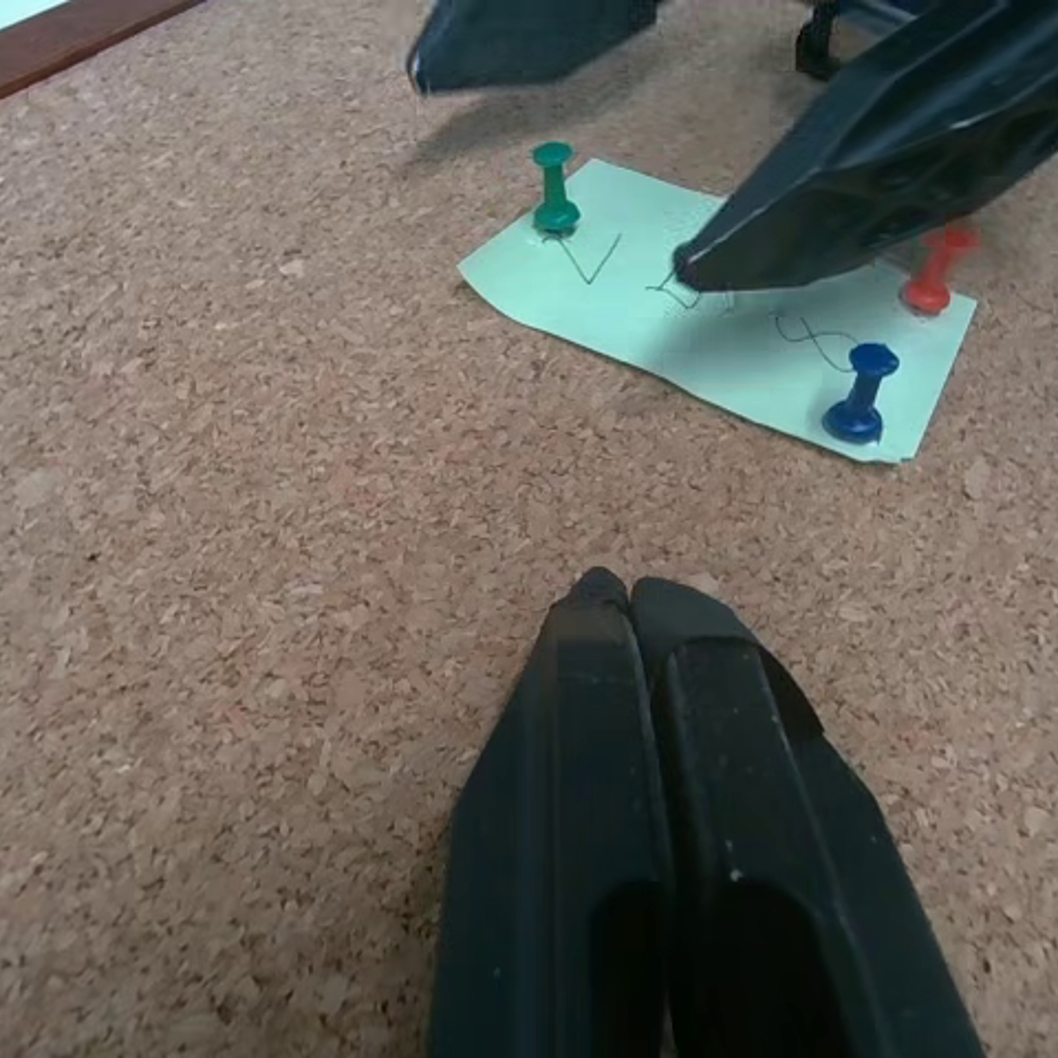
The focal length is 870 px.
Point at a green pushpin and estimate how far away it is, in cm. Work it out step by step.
Location: (554, 219)
Edges: (556, 142), (556, 234)
Apparent size = 234 − 142 = 92 px
True size ≈ 1.5 cm
Distance = focal length × true size / apparent size = 870 × 1.5 / 92 = 14.2 cm
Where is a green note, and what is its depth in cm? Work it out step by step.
Location: (761, 353)
Edges: (515, 222), (939, 391)
Apparent size = √((939 − 515)² + (391 − 222)²) = 456 px
True size ≈ 7.7 cm
Distance = focal length × true size / apparent size = 870 × 7.7 / 456 = 14.7 cm
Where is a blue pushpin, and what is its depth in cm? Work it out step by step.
Location: (854, 419)
Edges: (848, 442), (872, 344)
Apparent size = √((872 − 848)² + (442 − 344)²) = 101 px
True size ≈ 1.4 cm
Distance = focal length × true size / apparent size = 870 × 1.4 / 101 = 12.1 cm
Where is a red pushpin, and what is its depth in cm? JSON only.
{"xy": [926, 292], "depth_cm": 14.7}
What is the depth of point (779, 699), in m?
0.074
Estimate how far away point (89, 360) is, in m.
0.127
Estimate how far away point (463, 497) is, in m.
0.118
